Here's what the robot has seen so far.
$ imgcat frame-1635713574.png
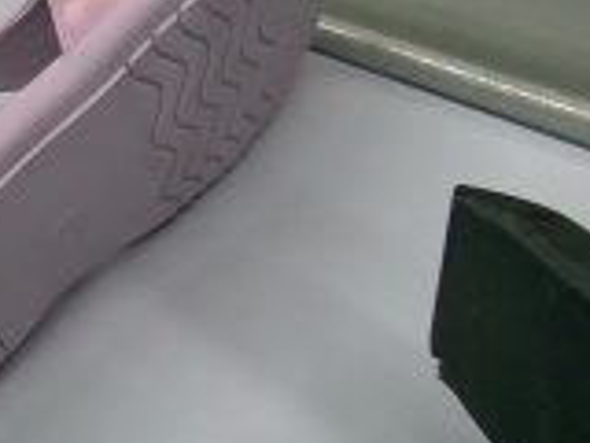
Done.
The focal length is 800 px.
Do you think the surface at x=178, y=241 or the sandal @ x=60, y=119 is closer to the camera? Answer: the sandal @ x=60, y=119
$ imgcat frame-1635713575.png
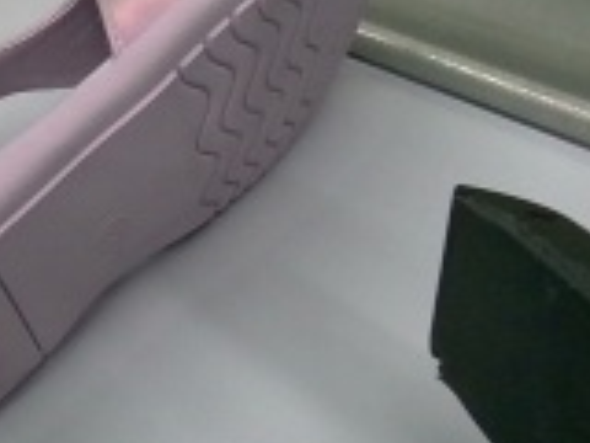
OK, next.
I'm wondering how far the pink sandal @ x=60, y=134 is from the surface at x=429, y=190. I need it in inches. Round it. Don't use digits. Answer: four inches
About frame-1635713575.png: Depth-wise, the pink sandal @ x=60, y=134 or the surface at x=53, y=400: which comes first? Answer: the pink sandal @ x=60, y=134
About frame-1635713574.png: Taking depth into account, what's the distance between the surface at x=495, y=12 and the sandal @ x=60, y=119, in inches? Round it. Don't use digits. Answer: six inches
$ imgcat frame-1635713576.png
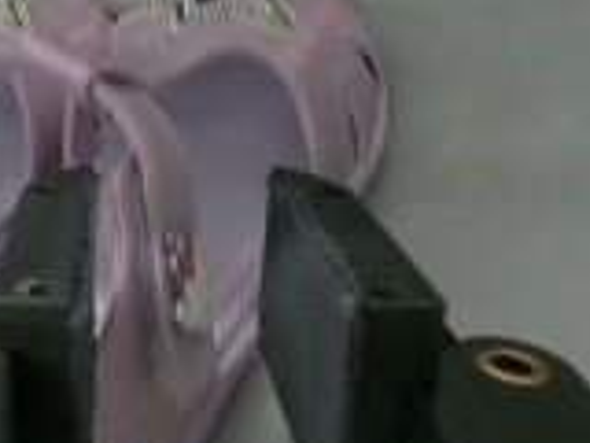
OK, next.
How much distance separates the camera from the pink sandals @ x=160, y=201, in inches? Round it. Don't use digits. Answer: five inches
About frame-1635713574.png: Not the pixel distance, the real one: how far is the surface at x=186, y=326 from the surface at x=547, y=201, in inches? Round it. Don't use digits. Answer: four inches
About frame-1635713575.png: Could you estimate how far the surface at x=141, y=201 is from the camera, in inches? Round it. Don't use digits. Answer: six inches
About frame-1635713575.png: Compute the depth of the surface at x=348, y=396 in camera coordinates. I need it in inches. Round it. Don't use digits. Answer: seven inches
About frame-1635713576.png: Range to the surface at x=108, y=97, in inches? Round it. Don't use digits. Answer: five inches
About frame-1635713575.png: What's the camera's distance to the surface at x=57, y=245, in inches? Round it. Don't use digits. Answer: six inches
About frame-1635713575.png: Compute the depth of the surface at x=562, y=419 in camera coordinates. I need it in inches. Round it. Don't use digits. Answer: four inches
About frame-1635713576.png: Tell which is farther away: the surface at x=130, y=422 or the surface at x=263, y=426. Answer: the surface at x=263, y=426
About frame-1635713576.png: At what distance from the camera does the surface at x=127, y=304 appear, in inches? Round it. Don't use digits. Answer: four inches
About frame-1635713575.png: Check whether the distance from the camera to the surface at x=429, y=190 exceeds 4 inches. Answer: yes
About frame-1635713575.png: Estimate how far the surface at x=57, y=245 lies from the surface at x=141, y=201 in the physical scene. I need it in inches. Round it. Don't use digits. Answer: one inch
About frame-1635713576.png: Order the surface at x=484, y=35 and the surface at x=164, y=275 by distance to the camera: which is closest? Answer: the surface at x=164, y=275
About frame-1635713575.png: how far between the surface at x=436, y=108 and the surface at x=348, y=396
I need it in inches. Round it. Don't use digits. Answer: four inches
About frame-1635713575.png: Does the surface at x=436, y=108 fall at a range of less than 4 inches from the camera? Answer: no
